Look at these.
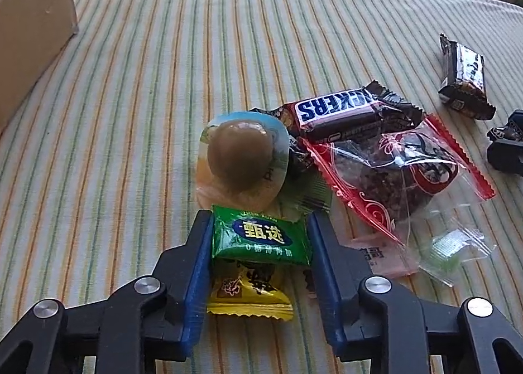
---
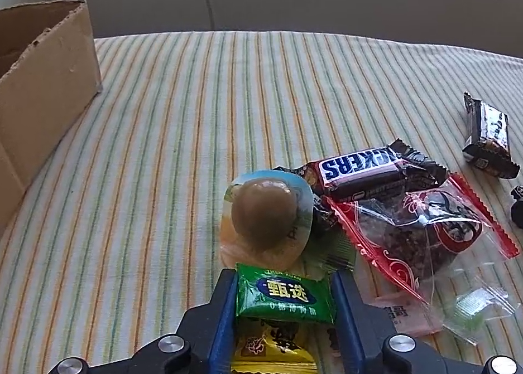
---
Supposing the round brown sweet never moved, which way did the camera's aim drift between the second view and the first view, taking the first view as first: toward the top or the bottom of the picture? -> The top.
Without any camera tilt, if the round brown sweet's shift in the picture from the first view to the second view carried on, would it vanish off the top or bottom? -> Bottom.
